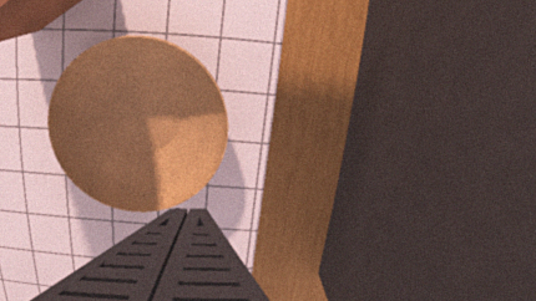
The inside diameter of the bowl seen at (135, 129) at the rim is 14.4cm.
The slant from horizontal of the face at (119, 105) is 0 degrees.
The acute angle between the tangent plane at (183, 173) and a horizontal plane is 43 degrees.
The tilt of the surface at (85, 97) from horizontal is 33 degrees.
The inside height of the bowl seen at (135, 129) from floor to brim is 4.3cm.
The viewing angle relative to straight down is 21 degrees.
